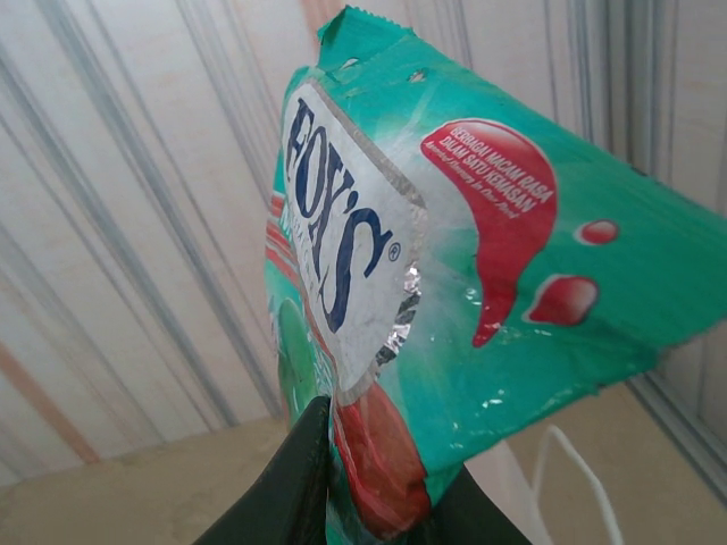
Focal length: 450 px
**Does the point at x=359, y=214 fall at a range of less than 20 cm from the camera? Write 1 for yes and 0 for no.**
1

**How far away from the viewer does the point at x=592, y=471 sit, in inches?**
20.1 in.

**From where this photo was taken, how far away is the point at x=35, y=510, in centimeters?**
72.8 cm.

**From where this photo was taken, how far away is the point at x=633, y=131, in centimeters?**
50.9 cm.

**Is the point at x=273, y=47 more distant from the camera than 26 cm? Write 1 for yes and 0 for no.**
1

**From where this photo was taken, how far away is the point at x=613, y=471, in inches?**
19.8 in.

